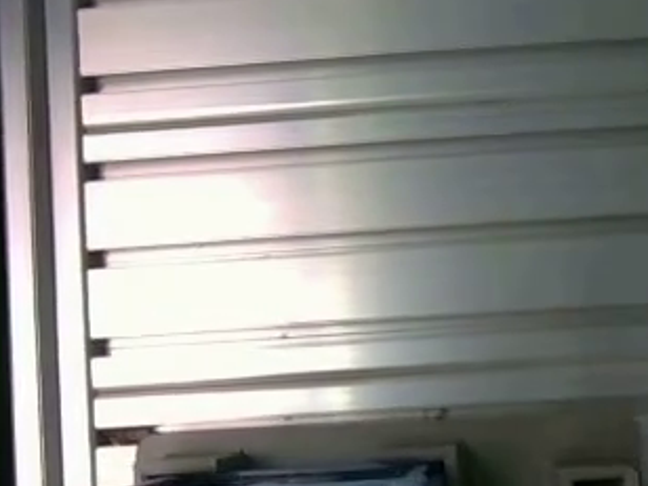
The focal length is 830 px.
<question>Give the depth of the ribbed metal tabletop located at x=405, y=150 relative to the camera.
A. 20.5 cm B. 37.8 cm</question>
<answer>B</answer>
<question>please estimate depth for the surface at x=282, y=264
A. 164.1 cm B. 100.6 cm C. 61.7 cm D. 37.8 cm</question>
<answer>D</answer>
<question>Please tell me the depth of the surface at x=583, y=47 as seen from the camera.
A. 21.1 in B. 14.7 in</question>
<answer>B</answer>
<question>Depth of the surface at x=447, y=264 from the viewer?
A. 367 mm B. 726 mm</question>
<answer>A</answer>
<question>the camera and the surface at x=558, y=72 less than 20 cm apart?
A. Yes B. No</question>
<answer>B</answer>
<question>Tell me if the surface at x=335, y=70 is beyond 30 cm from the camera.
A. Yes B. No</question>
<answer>A</answer>
